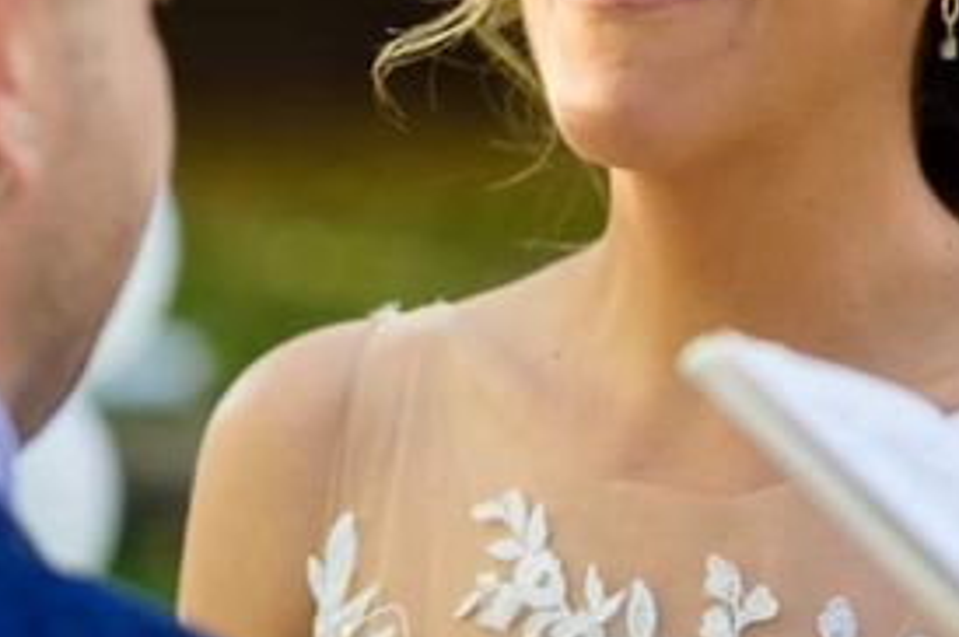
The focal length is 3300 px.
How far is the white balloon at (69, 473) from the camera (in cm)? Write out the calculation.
Edge pixels: (79, 395), (78, 572)
True size ~ 24.8 cm
Size in the image = sqrt((79 - 78)**2 + (572 - 395)**2) = 177 px
Distance = focal length * true size / size in the image = 3300 * 24.8 / 177 = 462.4 cm
